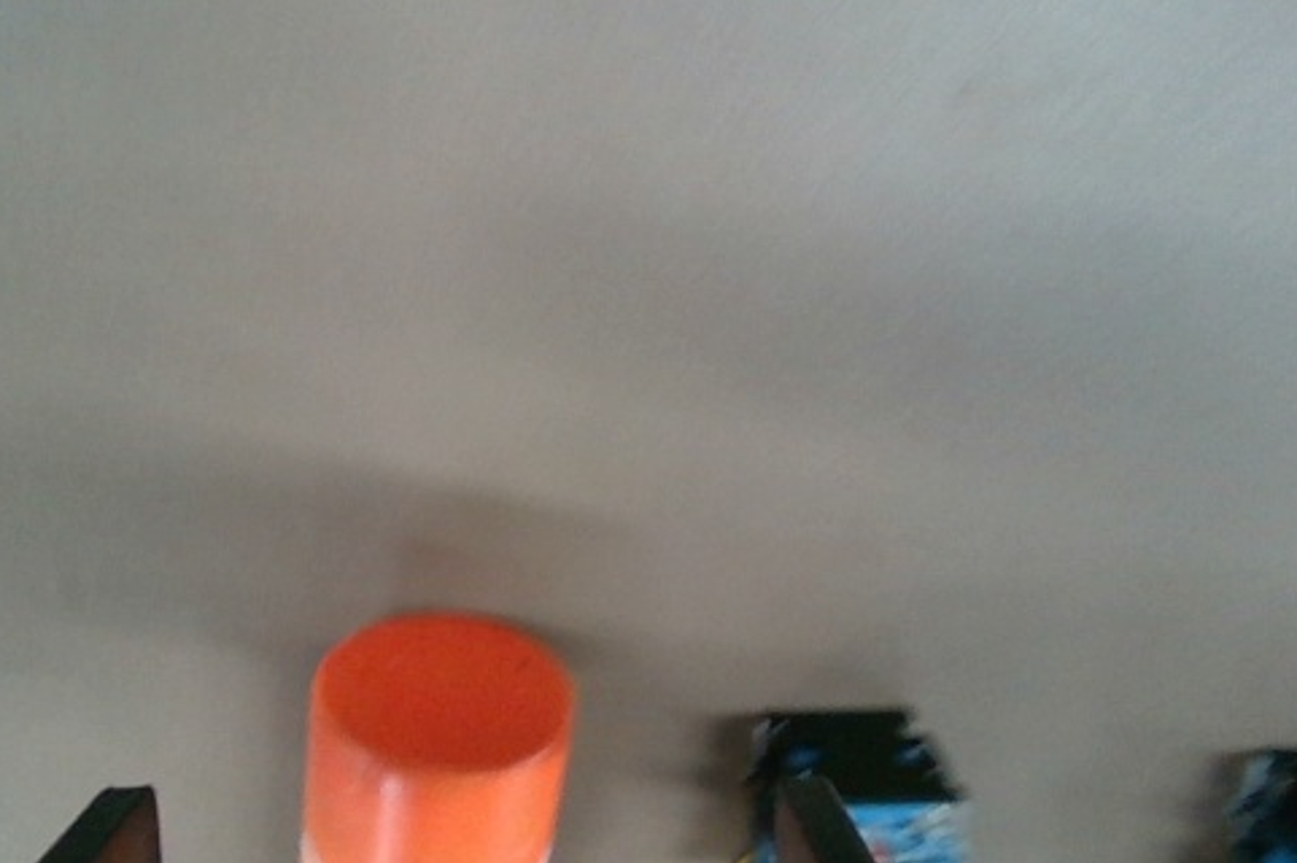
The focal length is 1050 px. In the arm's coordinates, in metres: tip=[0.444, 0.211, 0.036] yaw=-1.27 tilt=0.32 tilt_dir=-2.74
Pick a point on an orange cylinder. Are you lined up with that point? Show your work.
Orange cylinder: at (438, 707)
Spot straight below the gripper: (474, 787)
Offset right in the picture ≈ -0.007 m
Offset up in the picture ≈ 0.005 m
Picture right, in the arm's axes = (cos(yaw), sin(yaw)) = (cos(-1.27), sin(-1.27)) = (0.296, -0.955)
Picture up, in the arm's axes = (-sin(yaw), cos(yaw)) = (0.955, 0.296)
Move = offset right · picture right + offset up · picture up = -0.007 · (0.296, -0.955) + 0.005 · (0.955, 0.296) = (0.003, 0.008) m
New position = tip + move = (0.444, 0.211) + (0.003, 0.008) = (0.447, 0.219) m
Distance to move = √(0.003² + 0.008²) = 0.009 m
Lined up (within 0.02 m)? 0.009 < 0.02, so yes
